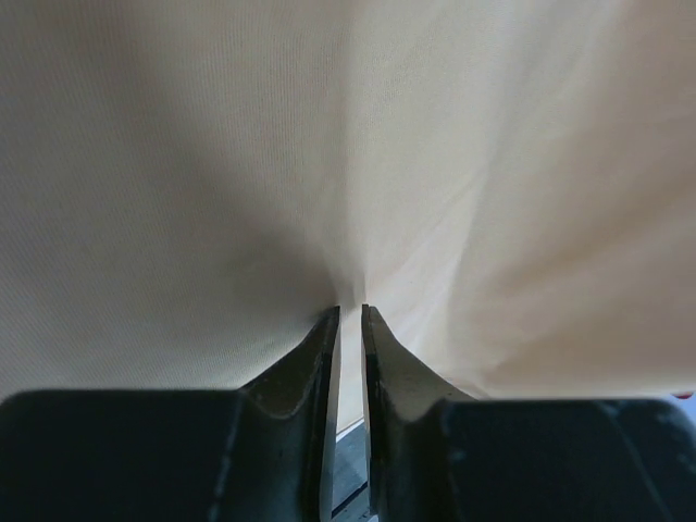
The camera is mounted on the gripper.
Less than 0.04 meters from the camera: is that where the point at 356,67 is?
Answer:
no
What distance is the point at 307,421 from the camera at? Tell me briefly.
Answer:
0.067 meters from the camera.
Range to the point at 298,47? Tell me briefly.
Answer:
0.085 meters from the camera.
